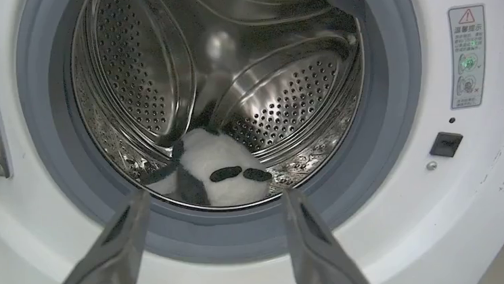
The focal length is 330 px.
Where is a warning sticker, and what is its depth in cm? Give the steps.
Position in the image: (466, 56)
Endpoints: (466, 6), (469, 107)
Apparent size = sqrt((469 - 466)**2 + (107 - 6)**2) = 101 px
True size ~ 8.2 cm
Depth = focal length * true size / apparent size = 330 * 8.2 / 101 = 26.8 cm
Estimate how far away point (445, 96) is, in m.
0.271
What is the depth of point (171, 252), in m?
0.366
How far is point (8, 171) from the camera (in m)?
0.314
